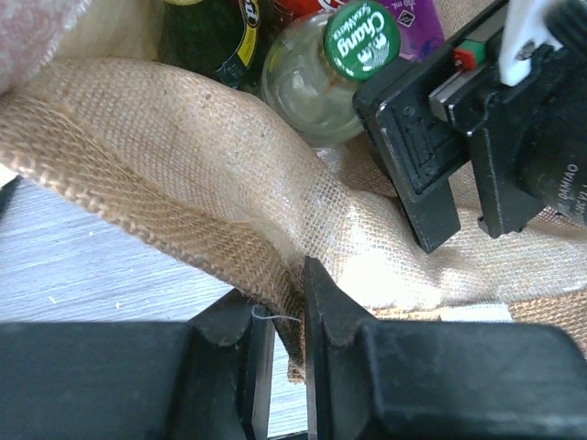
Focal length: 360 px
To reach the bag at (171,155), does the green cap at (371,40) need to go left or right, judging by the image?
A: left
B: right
A
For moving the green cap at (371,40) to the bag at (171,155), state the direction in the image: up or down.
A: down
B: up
A
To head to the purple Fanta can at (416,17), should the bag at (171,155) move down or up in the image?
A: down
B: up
B
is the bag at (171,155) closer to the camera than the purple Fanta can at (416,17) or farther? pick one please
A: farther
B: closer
B
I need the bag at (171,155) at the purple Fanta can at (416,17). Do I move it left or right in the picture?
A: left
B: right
B
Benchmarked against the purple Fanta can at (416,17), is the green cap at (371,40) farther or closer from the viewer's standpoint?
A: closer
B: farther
A
